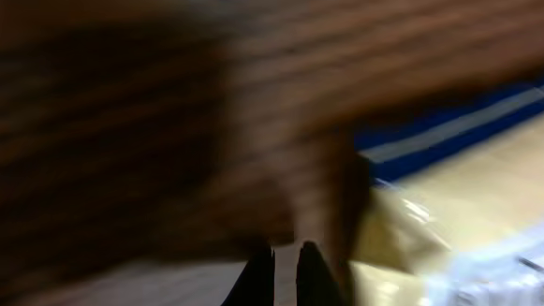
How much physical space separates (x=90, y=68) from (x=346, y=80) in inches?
2.70

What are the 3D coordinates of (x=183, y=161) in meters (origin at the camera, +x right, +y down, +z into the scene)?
(-0.024, 0.002, 0.084)

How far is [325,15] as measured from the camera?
0.278 ft

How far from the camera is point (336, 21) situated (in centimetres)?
8.6

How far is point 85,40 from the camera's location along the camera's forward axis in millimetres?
68

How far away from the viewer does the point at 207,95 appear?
0.080 meters

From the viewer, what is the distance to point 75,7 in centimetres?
6.6

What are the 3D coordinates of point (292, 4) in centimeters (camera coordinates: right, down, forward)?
(0.6, -4.0, 8.1)

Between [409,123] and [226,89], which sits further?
[409,123]

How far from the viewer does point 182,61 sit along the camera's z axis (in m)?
0.076

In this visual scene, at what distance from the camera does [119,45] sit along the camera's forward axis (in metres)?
0.070

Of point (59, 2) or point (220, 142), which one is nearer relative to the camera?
point (59, 2)

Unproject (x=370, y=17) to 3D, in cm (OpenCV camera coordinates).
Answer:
(2.9, -4.1, 8.9)

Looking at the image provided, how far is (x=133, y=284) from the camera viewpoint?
0.089 metres

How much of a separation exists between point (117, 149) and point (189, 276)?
45 millimetres

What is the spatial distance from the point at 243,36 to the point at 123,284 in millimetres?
78

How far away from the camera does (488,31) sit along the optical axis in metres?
0.107

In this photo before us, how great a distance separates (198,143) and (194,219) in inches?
0.90

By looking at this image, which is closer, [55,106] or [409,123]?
[55,106]

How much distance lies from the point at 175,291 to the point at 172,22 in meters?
0.077

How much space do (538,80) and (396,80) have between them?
0.074 metres
